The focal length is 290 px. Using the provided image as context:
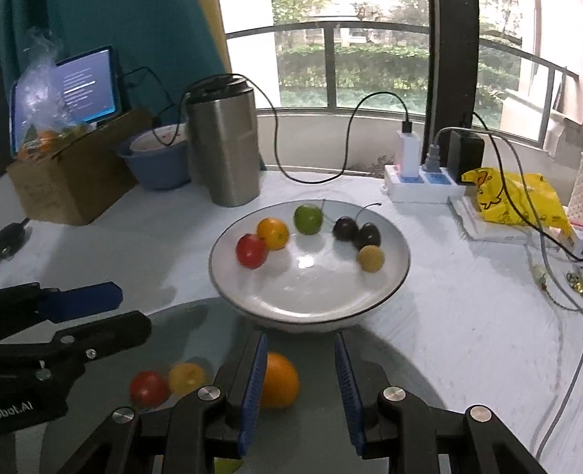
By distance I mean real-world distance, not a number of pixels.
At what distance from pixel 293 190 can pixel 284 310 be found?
22.3cm

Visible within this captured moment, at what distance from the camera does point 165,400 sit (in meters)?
0.165

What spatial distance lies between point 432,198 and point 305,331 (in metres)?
0.270

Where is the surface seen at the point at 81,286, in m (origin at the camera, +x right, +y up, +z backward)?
(-0.252, -0.053, -0.278)

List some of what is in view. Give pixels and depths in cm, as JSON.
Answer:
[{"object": "white plate", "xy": [305, 293], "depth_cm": 24.4}]

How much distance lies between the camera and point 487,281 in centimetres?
23.6

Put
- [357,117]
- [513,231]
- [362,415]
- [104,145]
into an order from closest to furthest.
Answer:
[362,415]
[513,231]
[104,145]
[357,117]

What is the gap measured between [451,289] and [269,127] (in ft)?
6.171

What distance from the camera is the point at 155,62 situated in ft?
1.497

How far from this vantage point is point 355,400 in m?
0.074

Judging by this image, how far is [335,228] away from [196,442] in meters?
0.254

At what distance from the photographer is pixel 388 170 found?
0.395 m

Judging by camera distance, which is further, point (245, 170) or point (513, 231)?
point (245, 170)

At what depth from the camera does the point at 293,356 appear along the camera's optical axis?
19.9 centimetres

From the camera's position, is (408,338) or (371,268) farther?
(371,268)

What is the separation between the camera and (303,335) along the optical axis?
214mm

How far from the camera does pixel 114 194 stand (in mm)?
442

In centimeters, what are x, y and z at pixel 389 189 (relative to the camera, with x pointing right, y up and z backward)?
(13.3, 6.6, -38.0)
